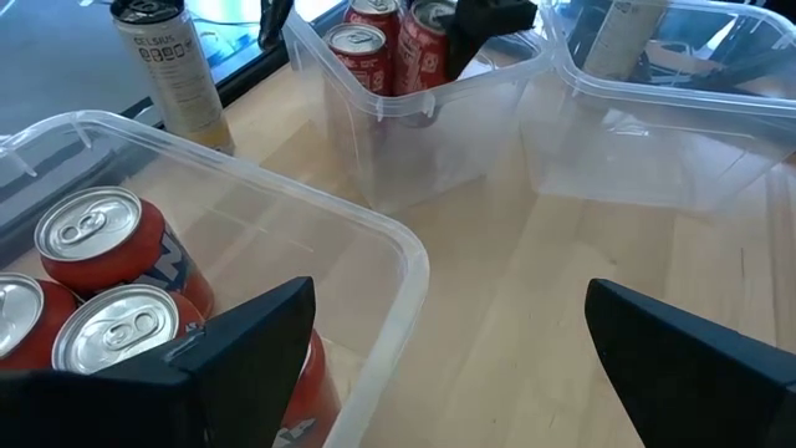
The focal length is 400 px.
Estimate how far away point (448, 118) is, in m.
0.327
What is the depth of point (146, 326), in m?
0.197
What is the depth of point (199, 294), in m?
0.294
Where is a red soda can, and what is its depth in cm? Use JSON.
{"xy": [37, 303], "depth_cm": 20.0}
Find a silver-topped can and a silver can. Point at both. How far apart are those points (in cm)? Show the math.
Silver-topped can: pixel (137, 316), depth: about 19.9 cm
Silver can: pixel (153, 23), depth: about 31.1 cm
Offset in the image plane: about 21.3 cm
Depth offset = 31.1 - 19.9 = 11.2 cm
Distance = sqrt(offset in the image plane^2 + depth offset^2) = sqrt(21.3^2 + 11.2^2) = 24.1 cm
